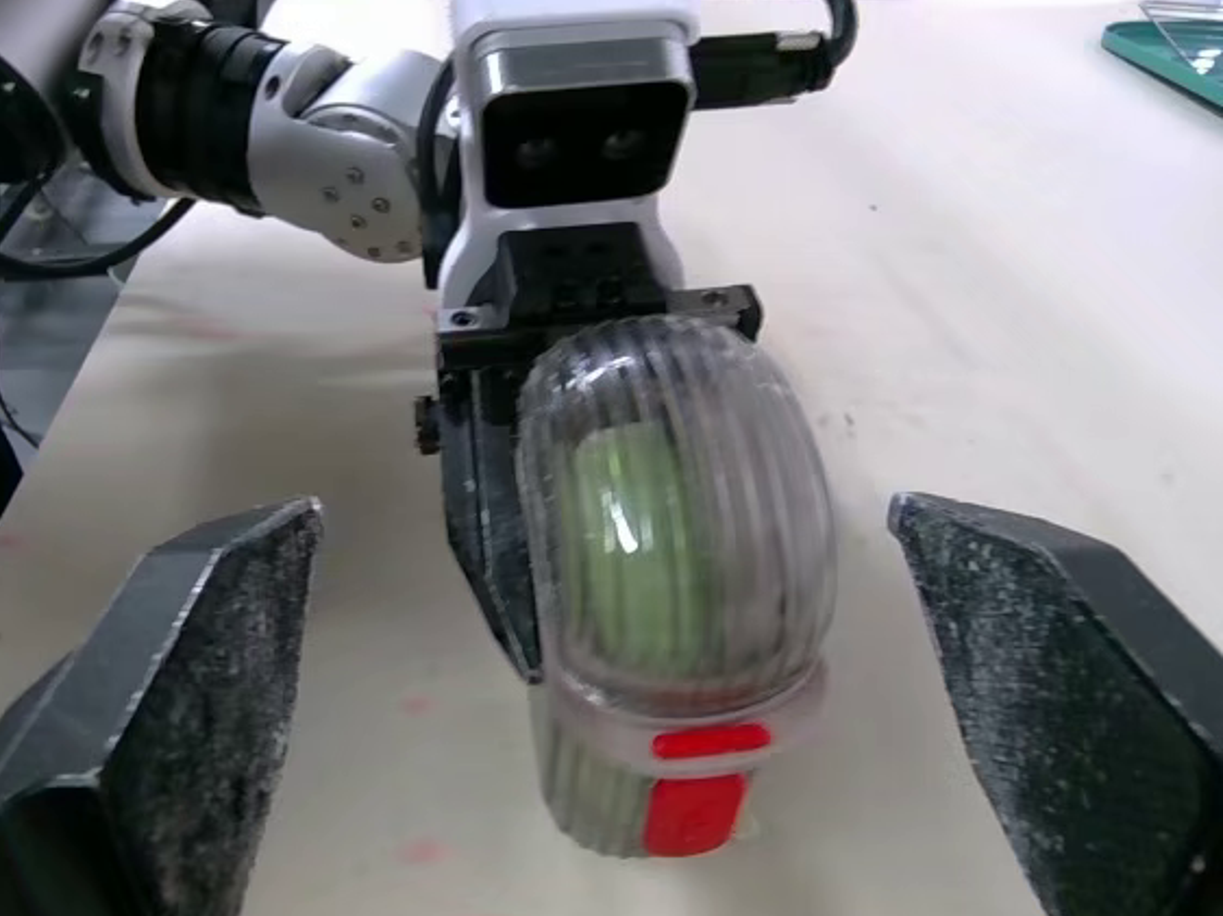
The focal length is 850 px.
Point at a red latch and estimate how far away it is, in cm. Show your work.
Pixel: (699, 808)
Edges: (647, 815), (736, 815)
Size in pixels = 736 - 647 = 89 px
Physical size ~ 1.6 cm
Distance from the camera = focal length * physical size / size in pixels = 850 * 1.6 / 89 = 15.3 cm
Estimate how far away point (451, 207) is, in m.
0.234
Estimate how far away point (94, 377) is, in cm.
30.1
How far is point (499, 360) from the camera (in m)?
0.187
